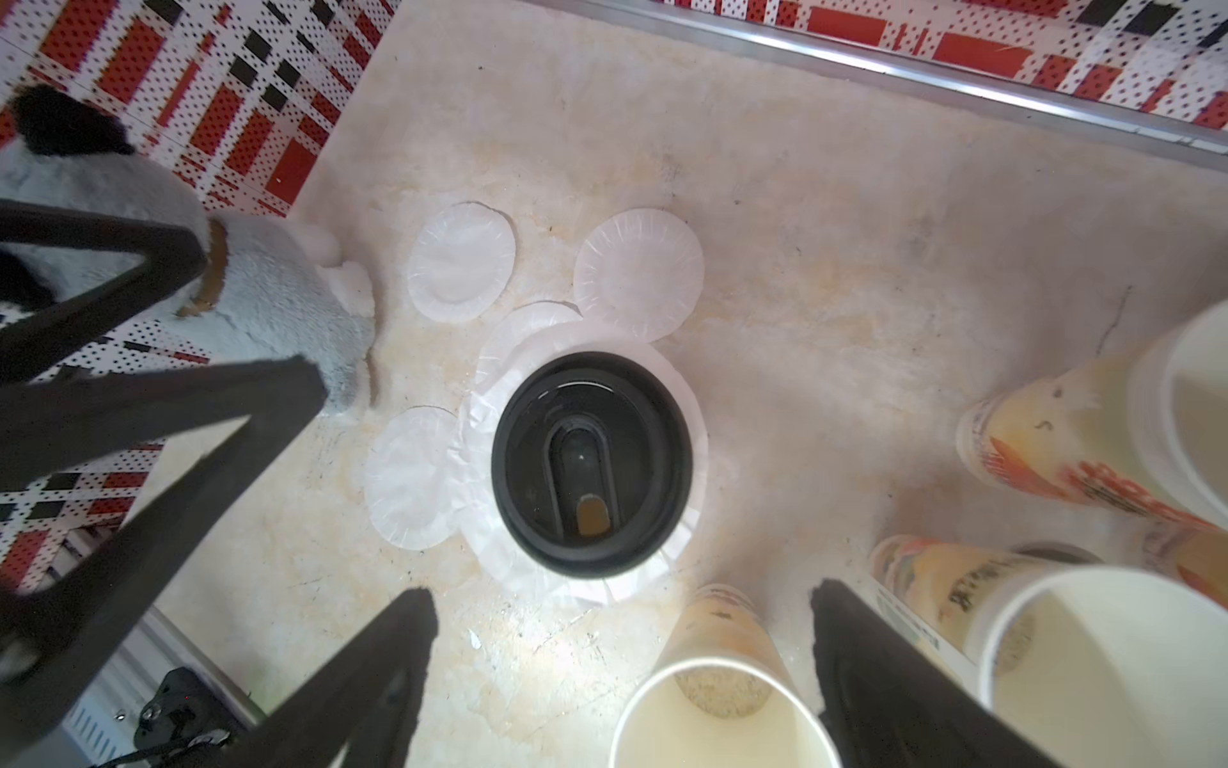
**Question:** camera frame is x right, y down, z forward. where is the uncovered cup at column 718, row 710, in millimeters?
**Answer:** (64, 197, 272)

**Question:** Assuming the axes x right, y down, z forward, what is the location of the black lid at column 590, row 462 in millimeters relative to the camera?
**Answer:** (-11, 32, 177)

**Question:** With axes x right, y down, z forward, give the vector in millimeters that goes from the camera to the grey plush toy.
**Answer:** (-279, -57, 349)

